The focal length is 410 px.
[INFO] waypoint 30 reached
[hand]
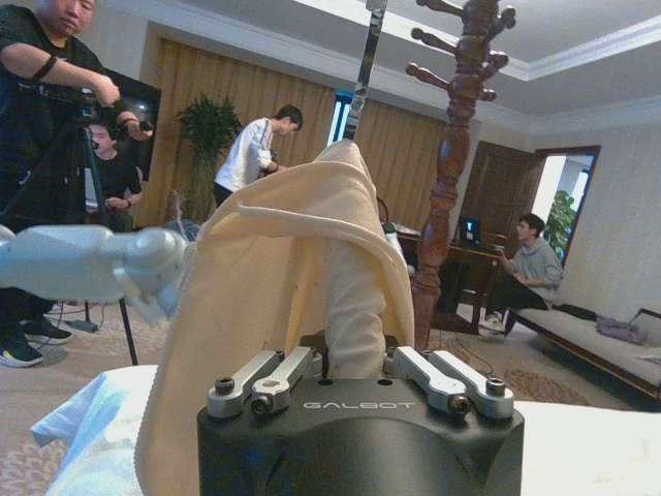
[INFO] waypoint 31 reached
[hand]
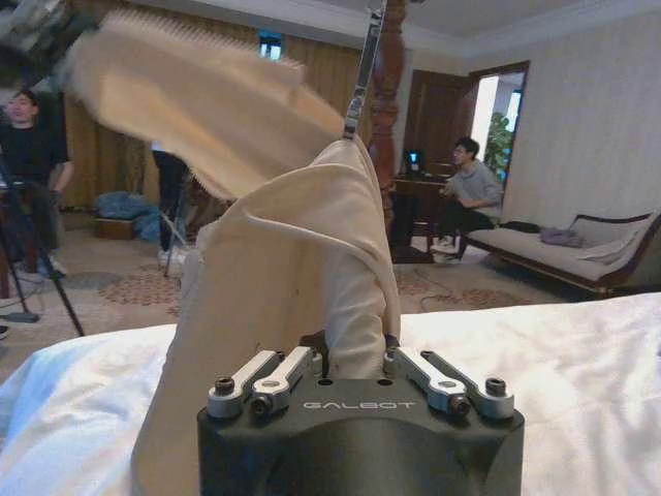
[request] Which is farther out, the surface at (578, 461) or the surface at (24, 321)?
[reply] the surface at (24, 321)
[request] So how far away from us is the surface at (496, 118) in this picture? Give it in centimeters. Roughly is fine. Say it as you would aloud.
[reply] four hundred eighty centimetres
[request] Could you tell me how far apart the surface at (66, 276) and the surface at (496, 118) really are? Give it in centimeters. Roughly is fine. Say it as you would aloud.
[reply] four hundred sixty-six centimetres
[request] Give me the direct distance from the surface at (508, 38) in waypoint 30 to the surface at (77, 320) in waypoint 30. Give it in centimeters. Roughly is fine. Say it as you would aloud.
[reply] three hundred eighty-four centimetres
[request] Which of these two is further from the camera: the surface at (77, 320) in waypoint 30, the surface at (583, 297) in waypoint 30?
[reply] the surface at (583, 297) in waypoint 30
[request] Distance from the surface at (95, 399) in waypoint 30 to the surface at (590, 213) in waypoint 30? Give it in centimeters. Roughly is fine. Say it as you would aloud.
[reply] four hundred seventy-three centimetres
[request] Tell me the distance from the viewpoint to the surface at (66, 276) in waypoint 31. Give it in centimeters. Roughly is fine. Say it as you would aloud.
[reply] two hundred sixty-eight centimetres
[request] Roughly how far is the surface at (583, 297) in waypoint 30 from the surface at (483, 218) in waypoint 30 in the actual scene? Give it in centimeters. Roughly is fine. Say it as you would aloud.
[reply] one hundred forty-four centimetres
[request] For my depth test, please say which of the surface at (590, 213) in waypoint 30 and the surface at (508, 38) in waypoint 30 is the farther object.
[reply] the surface at (590, 213) in waypoint 30
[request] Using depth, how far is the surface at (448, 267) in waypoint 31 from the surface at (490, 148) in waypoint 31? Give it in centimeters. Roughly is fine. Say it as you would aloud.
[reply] one hundred ninety-one centimetres
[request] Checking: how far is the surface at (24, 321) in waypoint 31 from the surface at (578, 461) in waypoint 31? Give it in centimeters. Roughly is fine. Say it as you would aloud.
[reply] two hundred thirty-three centimetres
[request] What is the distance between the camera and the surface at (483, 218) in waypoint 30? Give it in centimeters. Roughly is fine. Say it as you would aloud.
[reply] five hundred one centimetres
